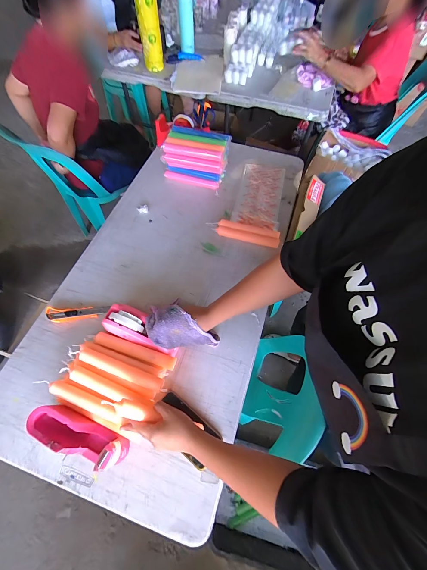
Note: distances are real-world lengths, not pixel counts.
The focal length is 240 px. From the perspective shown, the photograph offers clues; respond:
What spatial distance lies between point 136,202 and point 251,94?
2.793ft

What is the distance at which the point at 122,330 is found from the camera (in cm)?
56.6

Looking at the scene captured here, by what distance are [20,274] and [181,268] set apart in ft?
4.20

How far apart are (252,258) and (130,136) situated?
1079 millimetres

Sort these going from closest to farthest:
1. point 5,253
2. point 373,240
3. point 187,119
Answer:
point 373,240 < point 187,119 < point 5,253

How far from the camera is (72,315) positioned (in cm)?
64.6

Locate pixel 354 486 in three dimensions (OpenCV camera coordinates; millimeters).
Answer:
(144, 205, 248)

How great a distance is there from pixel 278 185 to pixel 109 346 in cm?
77.7

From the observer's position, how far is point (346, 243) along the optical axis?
0.904ft

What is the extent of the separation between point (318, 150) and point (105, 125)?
120.4cm

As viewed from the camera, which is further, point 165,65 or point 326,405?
point 165,65

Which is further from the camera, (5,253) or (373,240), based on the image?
(5,253)

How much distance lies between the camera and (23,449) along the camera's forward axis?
530 mm

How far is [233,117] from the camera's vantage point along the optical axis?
1.87 metres

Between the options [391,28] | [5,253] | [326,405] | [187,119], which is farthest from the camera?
[5,253]

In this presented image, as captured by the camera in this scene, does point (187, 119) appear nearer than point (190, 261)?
No

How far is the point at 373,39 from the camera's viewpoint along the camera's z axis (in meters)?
1.23

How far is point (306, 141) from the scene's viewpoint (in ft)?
4.82

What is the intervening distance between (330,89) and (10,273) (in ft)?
6.63

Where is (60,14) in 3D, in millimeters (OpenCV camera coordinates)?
(-529, -933, 837)

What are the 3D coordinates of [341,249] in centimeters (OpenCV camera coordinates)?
(15.0, -4.1, 28.4)

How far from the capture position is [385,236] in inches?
8.93

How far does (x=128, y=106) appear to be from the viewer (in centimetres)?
179.8
